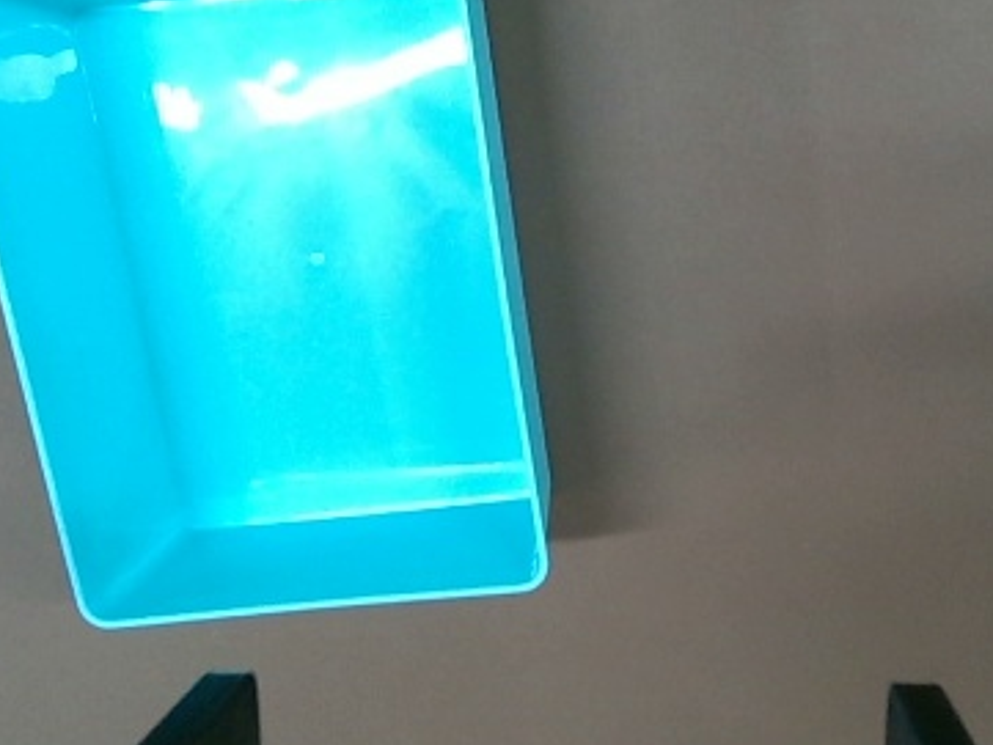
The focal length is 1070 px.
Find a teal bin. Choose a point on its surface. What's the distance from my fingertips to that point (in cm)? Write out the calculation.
Where the fingertips would meet: at (574, 744), depth ≈ 16.4 cm
Teal bin: at (232, 144), depth ≈ 57.9 cm
Ahead = object depth - fingertip depth = 57.9 - 16.4 = 41.5 cm
Right of the fingertips ≈ -21.2 cm
Down from the fingertips ≈ -17.0 cm
Total distance = sqrt(ahead^2 + right^2 + down^2) = sqrt(41.5^2 + (-21.2)^2 + (-17.0)^2) = 49.6 cm
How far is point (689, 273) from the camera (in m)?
0.586
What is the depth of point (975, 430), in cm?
60.2
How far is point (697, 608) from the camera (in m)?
0.632
